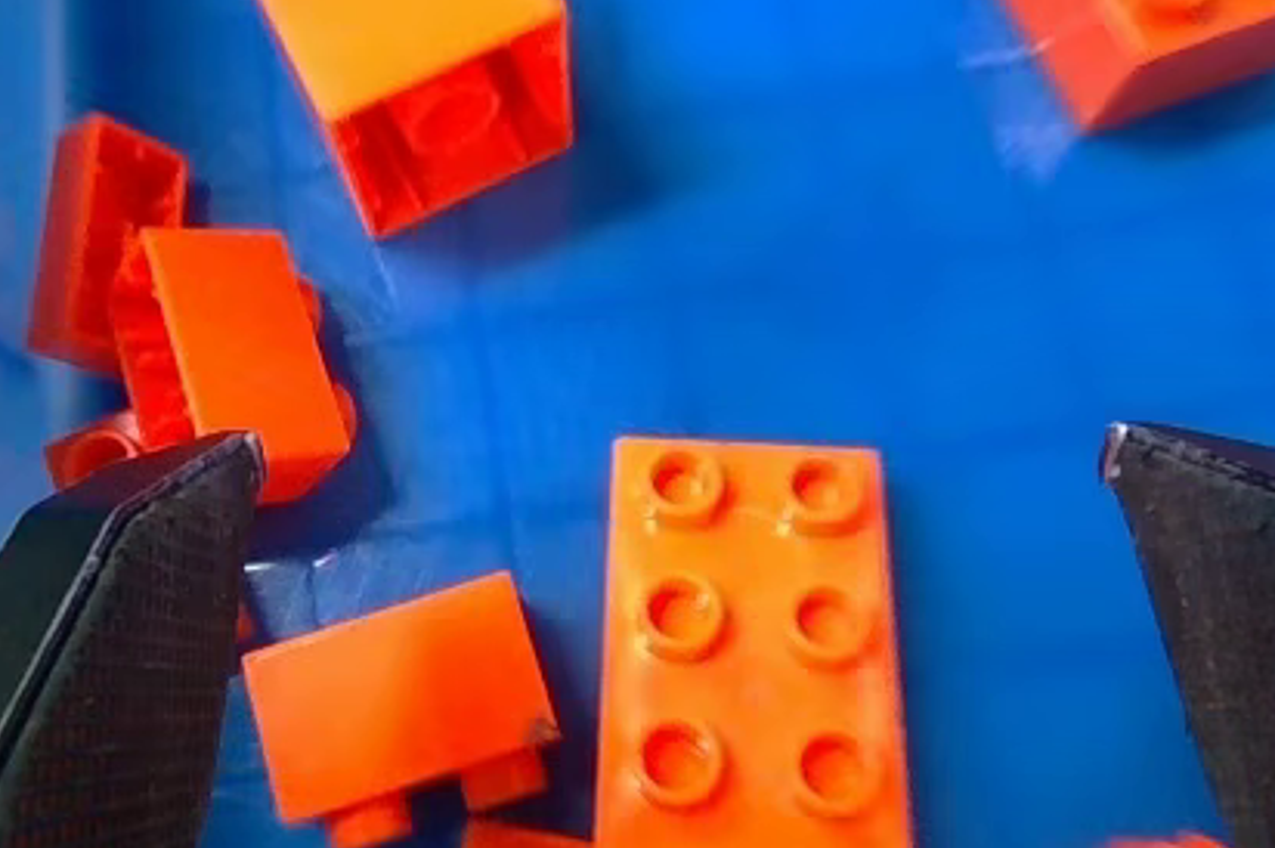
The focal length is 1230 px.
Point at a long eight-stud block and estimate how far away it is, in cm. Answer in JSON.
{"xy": [750, 725], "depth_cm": 11.8}
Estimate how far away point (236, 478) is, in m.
0.098
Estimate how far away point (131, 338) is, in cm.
14.0
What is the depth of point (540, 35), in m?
0.141
